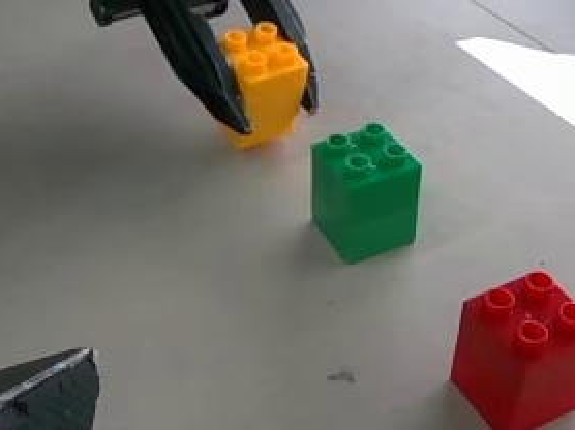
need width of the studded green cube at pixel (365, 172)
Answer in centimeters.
4.0cm
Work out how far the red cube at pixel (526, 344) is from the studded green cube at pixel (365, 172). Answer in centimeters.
9.2cm
